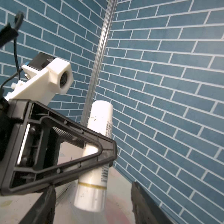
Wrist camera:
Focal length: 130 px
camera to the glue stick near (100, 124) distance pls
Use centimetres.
around 11.6 centimetres

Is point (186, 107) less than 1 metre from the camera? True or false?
true

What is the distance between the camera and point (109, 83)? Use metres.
around 0.730 metres

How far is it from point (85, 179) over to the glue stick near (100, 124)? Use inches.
around 1.8 inches

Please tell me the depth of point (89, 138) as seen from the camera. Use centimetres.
around 10.2 centimetres

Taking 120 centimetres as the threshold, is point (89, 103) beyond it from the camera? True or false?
false

